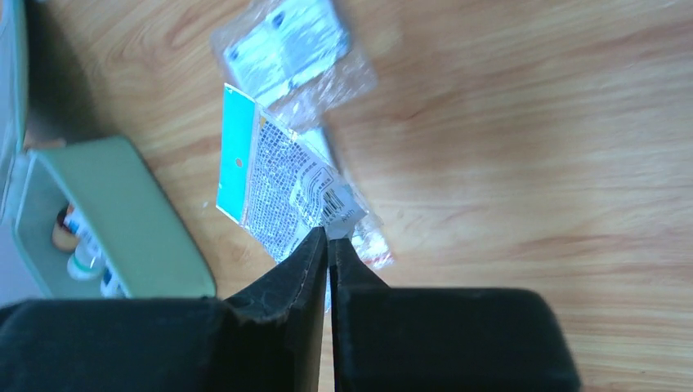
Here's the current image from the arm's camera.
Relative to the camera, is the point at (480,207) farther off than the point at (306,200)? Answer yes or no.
Yes.

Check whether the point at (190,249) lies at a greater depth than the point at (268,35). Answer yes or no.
Yes.

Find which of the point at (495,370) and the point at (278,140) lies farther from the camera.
The point at (278,140).

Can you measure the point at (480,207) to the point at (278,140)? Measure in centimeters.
12.4 centimeters.

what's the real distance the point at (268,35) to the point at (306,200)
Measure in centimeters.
14.5 centimeters.

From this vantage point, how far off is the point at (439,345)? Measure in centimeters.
3.0 centimeters.

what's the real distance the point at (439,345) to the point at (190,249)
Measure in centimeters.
38.8 centimeters.

